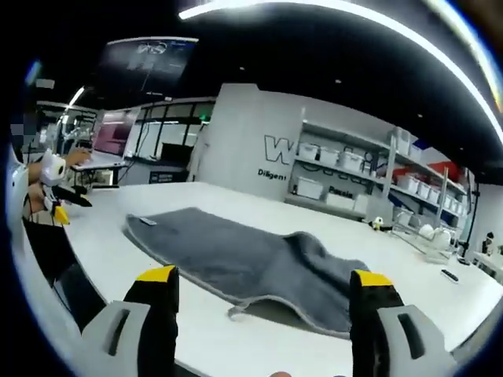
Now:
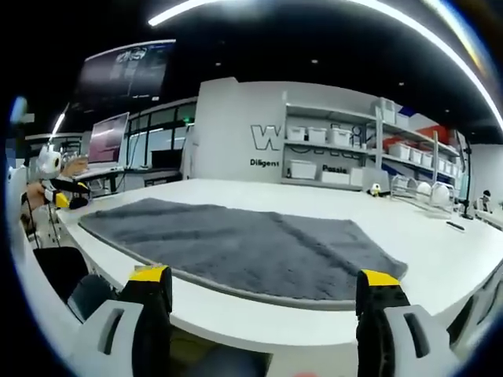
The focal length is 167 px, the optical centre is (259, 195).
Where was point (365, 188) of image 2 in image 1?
[368, 219]
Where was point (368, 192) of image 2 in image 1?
[370, 224]
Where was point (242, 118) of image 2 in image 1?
[257, 126]
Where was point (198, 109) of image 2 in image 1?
[215, 110]
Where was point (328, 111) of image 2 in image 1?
[344, 133]
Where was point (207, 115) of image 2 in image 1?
[223, 117]
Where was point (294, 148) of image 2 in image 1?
[304, 165]
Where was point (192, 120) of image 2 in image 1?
[208, 119]
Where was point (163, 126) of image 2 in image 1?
[178, 120]
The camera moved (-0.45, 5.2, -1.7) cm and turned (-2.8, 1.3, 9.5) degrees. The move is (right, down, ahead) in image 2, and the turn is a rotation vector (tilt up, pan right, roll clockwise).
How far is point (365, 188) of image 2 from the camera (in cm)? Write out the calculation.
Match in image 1: (368, 219)
Lens distortion: too large to triangulate
Estimated depth ≈ 188.2 cm
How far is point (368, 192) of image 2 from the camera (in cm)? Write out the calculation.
Match in image 1: (370, 224)
Lens distortion: too large to triangulate
Estimated depth ≈ 110.8 cm
